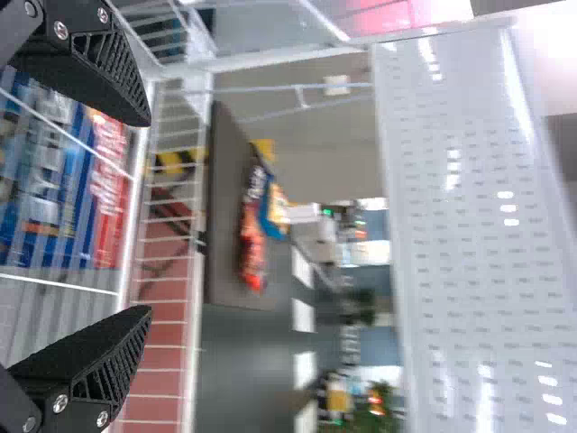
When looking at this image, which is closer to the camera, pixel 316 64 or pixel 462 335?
pixel 462 335

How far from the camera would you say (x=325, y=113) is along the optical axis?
1851 mm

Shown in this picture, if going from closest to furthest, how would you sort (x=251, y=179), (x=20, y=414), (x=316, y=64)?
(x=20, y=414), (x=251, y=179), (x=316, y=64)

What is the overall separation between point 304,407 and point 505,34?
620.8 cm

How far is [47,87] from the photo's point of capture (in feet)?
1.387

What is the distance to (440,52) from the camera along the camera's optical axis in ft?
1.554

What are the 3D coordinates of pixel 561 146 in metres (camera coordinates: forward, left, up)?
(1.839, -1.404, 0.356)

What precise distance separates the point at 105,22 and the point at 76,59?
21 millimetres

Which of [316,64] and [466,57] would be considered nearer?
[466,57]

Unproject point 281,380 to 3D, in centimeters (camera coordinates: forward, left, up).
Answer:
(466.7, 14.2, -219.2)

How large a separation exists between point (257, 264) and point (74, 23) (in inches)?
54.14

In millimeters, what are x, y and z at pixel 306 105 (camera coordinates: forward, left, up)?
(1778, -72, 544)

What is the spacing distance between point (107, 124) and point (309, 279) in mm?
6864

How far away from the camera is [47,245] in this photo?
0.415 meters

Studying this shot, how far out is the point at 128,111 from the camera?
14.3 cm

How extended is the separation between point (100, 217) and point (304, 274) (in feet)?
21.297

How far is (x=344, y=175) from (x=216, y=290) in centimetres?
119.4

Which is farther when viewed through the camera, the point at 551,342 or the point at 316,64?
the point at 316,64

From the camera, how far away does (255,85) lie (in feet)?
6.781

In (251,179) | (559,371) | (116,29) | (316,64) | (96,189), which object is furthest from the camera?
(316,64)

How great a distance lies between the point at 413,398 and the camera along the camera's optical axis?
352 mm

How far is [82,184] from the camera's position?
0.446 m

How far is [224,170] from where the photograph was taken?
1.375m
